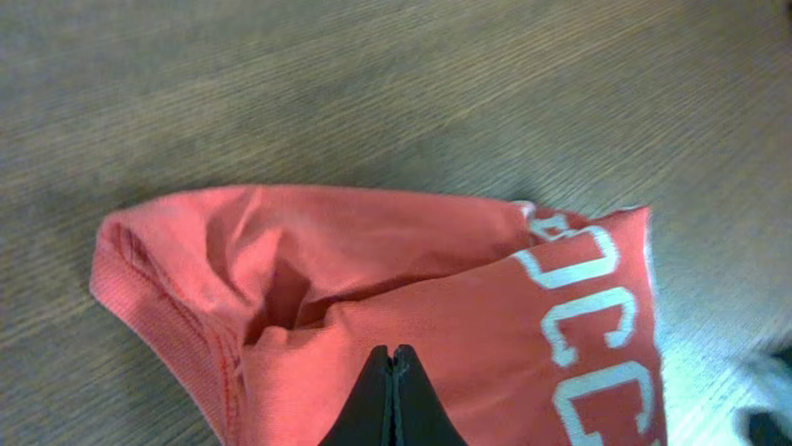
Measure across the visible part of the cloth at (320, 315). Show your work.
Real size ≈ 22.3 cm
Opposite edges: (116, 315), (652, 315)
Apparent size = 652 - 116 = 536 px
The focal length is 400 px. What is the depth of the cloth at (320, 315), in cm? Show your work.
Depth = focal length * real size / apparent size = 400 * 22.3 / 536 = 16.6 cm
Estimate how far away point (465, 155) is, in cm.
20.9
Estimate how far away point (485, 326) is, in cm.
16.8
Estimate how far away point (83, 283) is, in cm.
13.9
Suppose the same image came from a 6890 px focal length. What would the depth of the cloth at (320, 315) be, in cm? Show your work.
Depth = focal length * real size / apparent size = 6890 * 22.3 / 536 = 286.7 cm
